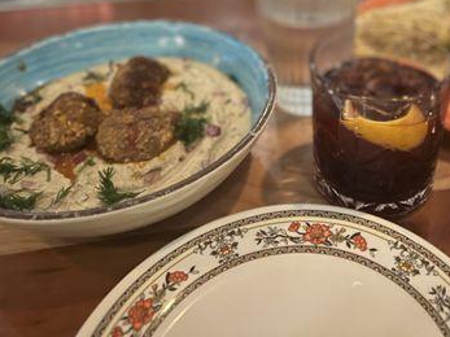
nearest pick (the water glass at (304, 7), the clear drinking glass at (378, 126)) - the clear drinking glass
point-to-point distance the fresh dill sprig at (20, 169)–the water glass at (304, 7) - 23cm
viewer distance to the orange peel garnish at (388, 130) - 45cm
the fresh dill sprig at (20, 169) depth from viewpoint - 46cm
the fried meatball at (136, 134) distance to camera - 47cm
Euclidean distance the fried meatball at (136, 134) to the clear drinking glass at (378, 126) - 13cm
range to the point at (291, 195) - 49cm
